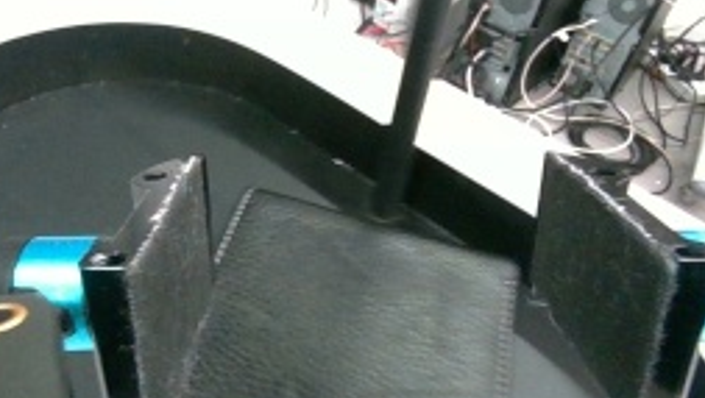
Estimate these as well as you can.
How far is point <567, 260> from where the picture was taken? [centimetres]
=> ~10.8 centimetres
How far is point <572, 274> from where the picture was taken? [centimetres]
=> ~10.6 centimetres
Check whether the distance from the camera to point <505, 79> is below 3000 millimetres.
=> yes
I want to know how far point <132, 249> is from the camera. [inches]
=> ~3.1 inches
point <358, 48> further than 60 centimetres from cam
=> no
